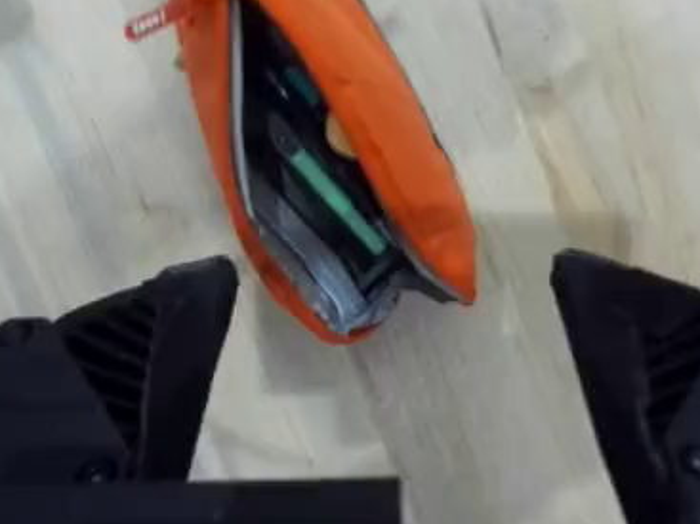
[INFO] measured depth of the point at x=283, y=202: 14 in
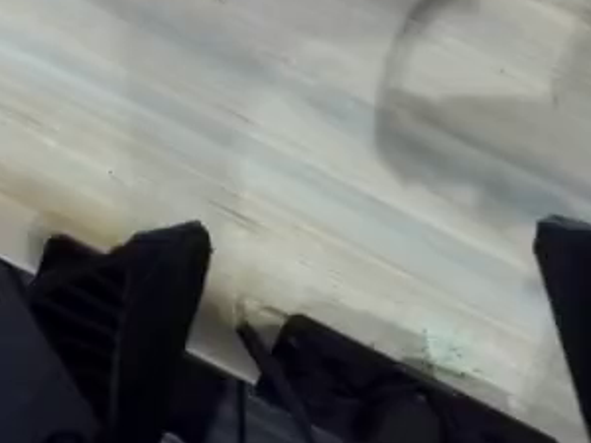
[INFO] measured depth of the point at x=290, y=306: 19 in
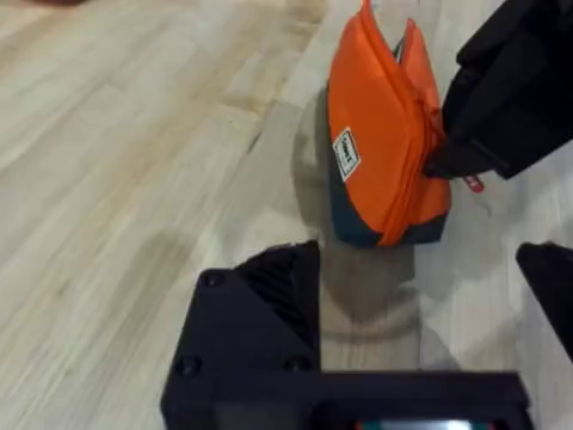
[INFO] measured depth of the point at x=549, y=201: 15 in
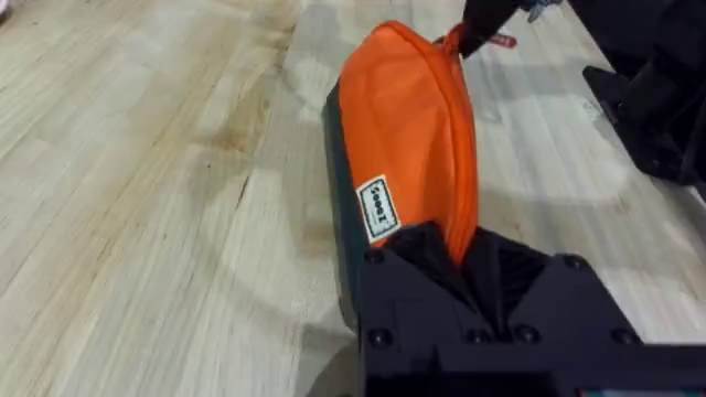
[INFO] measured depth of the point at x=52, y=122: 10 in
